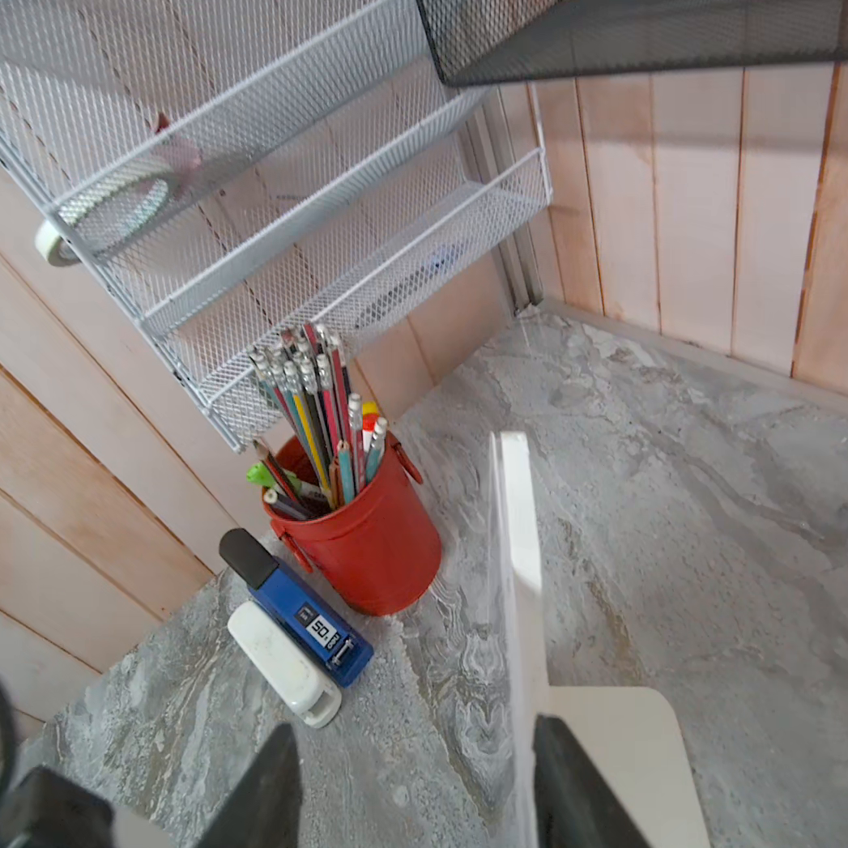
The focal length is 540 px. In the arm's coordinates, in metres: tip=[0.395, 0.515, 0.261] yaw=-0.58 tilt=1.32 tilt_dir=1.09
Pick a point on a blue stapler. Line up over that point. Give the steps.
Blue stapler: at (299, 620)
Going straight down, the gripper lands: below the picture
Offset right in the picture ≈ -0.179 m
Offset up in the picture ≈ 0.175 m
Picture right, in the arm's axes = (cos(yaw), sin(yaw)) = (cos(-0.58), sin(-0.58)) = (0.836, -0.548)
Picture up, in the arm's axes = (-sin(yaw), cos(yaw)) = (0.548, 0.836)
Move = offset right × picture right + offset up × picture up = -0.179 × (0.836, -0.548) + 0.175 × (0.548, 0.836) = (-0.054, 0.244) m
New position = tip + move = (0.395, 0.515) + (-0.054, 0.244) = (0.341, 0.759) m
Length of the move = √((-0.054)² + 0.244²) = 0.250 m
Lined up before the move (within 0.02 m)? 0.250 ≥ 0.02, so no
